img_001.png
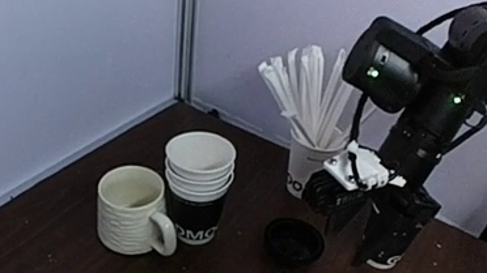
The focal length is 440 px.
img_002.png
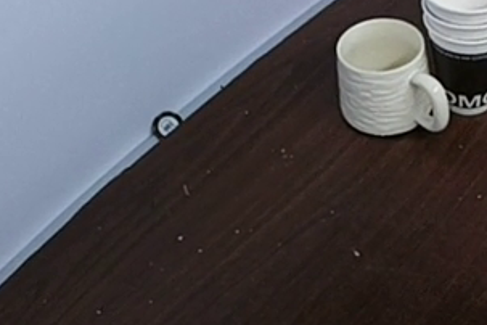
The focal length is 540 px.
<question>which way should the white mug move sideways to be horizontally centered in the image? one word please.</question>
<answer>left</answer>
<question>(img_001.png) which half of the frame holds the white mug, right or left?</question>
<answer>left</answer>
